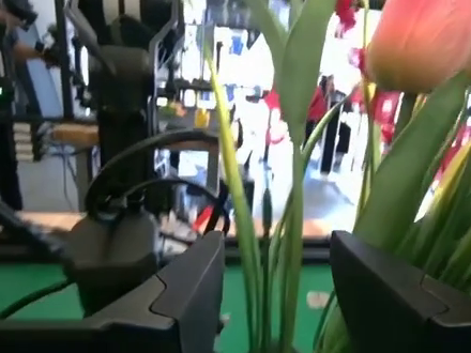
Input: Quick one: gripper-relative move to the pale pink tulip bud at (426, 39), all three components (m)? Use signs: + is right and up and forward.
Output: [+0.038, +0.061, +0.010]
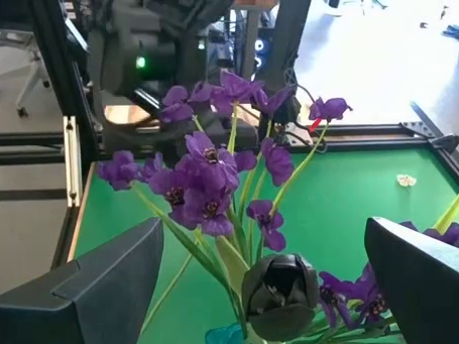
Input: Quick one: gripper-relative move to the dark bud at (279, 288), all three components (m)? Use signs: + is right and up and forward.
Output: [+0.006, -0.036, +0.017]
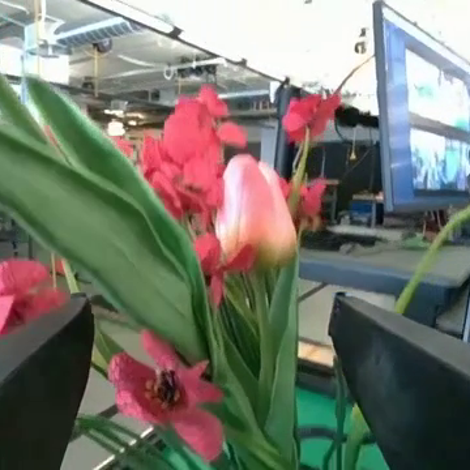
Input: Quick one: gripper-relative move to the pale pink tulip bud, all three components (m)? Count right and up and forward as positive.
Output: [+0.017, +0.012, +0.053]
